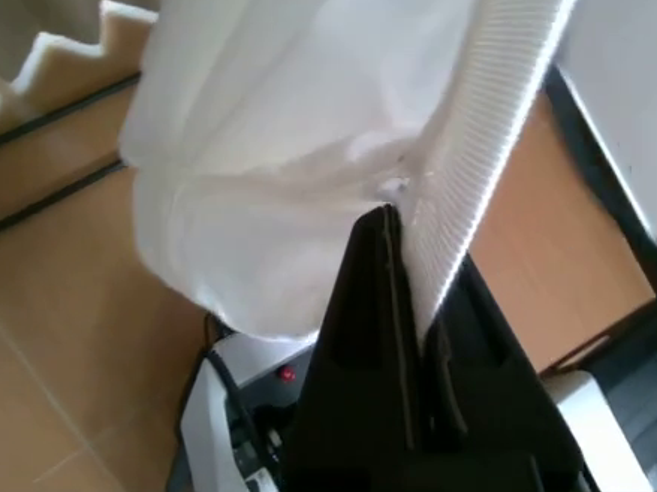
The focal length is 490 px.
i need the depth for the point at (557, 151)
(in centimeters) Around 156.5 cm.
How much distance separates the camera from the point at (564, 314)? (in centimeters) Approximately 149.8 cm.
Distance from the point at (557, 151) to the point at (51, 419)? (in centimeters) About 159.1 cm, straight-line.
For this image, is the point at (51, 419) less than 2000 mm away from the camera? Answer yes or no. yes
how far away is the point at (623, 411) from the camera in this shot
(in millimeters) Depth: 431 mm.
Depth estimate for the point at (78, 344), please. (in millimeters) It's roughly 1138 mm from the lens.
